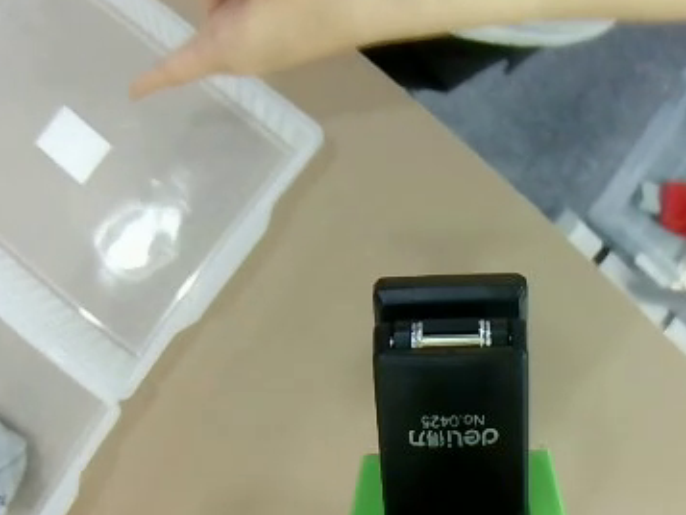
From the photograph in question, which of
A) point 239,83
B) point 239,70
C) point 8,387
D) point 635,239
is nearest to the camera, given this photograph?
point 239,70

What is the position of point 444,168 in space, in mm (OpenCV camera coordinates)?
(75, -67, 515)

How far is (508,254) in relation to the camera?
0.521 metres

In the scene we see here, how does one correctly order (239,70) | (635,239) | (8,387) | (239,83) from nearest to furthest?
1. (239,70)
2. (239,83)
3. (8,387)
4. (635,239)

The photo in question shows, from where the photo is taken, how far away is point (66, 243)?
48.5 cm

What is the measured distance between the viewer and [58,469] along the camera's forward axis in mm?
485

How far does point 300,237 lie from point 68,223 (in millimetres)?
173

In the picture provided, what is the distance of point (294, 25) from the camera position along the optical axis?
1.053 ft

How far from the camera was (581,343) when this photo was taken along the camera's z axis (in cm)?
52.8

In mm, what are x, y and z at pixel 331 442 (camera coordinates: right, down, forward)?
(-11, 138, 509)

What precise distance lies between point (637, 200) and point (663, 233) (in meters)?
0.100

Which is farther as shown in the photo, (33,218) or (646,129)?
(646,129)

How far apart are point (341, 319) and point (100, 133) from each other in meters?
0.224

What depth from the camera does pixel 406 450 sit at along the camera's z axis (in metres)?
0.126

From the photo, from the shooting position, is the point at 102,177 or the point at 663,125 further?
the point at 663,125

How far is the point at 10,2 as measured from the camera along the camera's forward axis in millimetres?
476

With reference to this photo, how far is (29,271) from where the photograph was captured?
48.0cm

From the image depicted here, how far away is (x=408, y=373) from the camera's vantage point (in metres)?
0.126

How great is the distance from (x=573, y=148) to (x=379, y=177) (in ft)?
3.633

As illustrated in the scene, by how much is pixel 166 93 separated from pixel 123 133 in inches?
1.65

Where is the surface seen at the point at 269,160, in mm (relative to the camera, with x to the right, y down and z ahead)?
(-53, -70, 499)

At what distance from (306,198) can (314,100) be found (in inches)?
2.85

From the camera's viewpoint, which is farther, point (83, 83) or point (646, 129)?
point (646, 129)
